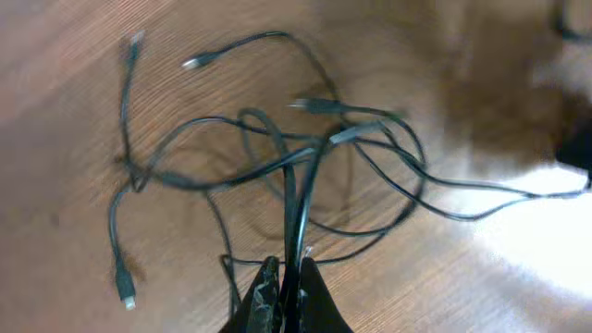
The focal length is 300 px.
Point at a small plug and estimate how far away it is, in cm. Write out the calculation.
Location: (200, 60)
Opposite edges: (182, 66), (221, 53)
Size in pixels = √((221 - 182)² + (66 - 53)²) = 41 px
True size ≈ 3.6 cm
Distance from the camera = focal length × true size / size in pixels = 300 × 3.6 / 41 = 26.3 cm
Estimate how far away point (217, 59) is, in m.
0.267
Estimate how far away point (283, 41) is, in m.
0.268
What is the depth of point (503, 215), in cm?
27.6
